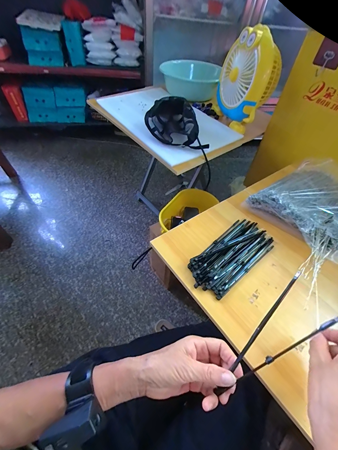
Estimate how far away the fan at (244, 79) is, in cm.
70.2
